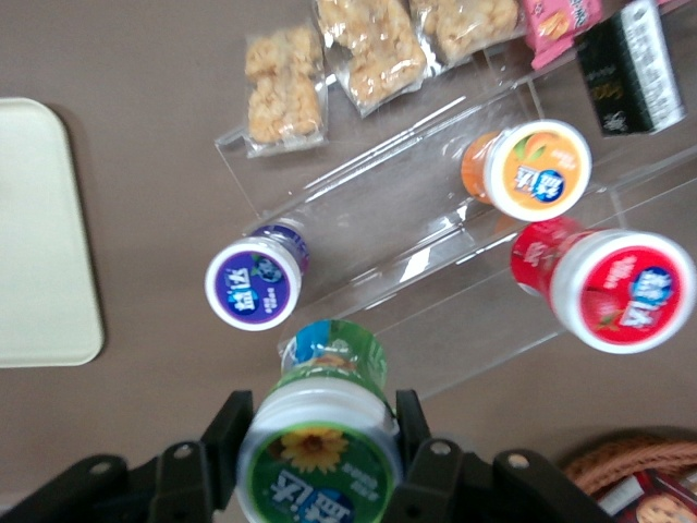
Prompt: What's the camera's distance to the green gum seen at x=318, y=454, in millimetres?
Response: Approximately 127 millimetres

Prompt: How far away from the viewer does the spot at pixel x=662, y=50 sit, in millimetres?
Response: Approximately 241 millimetres

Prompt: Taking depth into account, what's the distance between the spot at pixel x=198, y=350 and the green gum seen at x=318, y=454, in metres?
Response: Approximately 0.354 metres

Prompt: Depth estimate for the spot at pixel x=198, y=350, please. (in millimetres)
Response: Approximately 444 millimetres

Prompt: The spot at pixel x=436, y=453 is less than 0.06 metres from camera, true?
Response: No

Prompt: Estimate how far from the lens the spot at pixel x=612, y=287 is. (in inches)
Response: Approximately 7.1 inches

